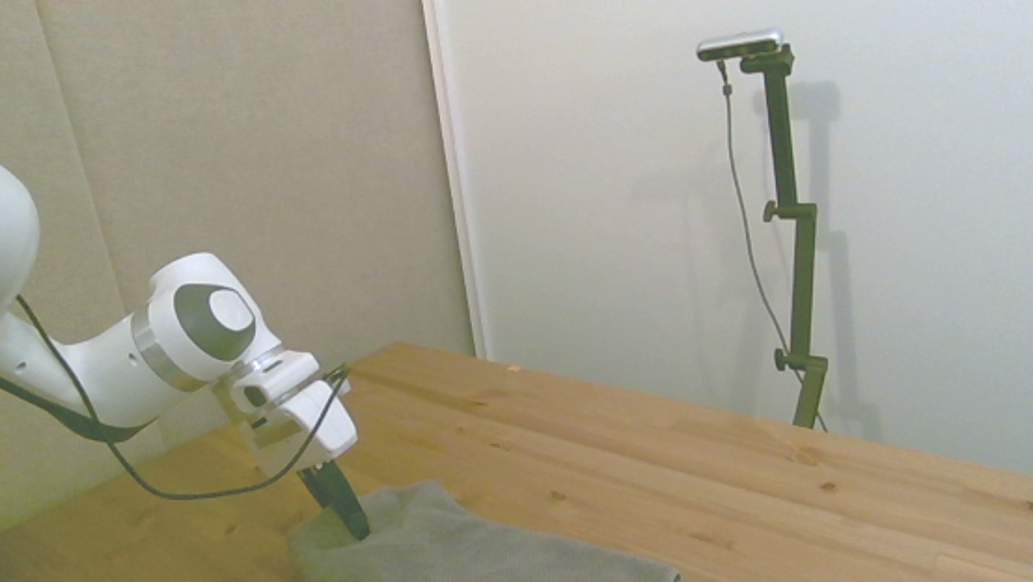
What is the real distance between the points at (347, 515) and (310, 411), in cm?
14.3
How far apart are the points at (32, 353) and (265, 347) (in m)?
0.211
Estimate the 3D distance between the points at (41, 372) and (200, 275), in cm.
16.7
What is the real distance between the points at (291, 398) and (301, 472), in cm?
13.0
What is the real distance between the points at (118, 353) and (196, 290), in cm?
8.6
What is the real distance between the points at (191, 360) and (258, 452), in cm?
22.1
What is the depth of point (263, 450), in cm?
82.9
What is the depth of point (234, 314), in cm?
70.8
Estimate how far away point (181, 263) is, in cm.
75.1
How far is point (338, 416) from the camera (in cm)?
72.9
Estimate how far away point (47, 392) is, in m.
0.632
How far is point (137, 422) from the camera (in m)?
0.688
